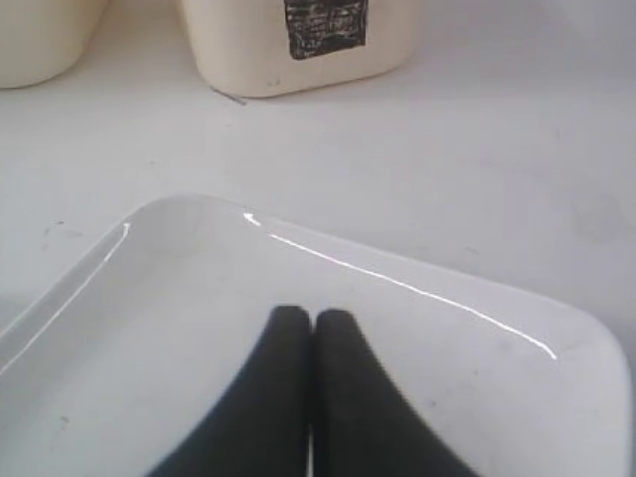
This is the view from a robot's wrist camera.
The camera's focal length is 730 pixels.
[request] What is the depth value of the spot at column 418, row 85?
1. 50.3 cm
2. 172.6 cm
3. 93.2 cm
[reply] 1. 50.3 cm
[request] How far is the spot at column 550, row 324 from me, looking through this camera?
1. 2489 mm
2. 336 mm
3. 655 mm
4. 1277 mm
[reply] 2. 336 mm
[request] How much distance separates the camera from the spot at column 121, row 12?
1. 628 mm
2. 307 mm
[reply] 1. 628 mm
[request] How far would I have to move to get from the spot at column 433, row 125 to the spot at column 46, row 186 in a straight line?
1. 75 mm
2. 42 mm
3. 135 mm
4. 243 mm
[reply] 4. 243 mm
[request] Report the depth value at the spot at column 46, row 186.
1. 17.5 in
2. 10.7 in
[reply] 1. 17.5 in
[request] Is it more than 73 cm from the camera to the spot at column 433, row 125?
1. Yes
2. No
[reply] 2. No
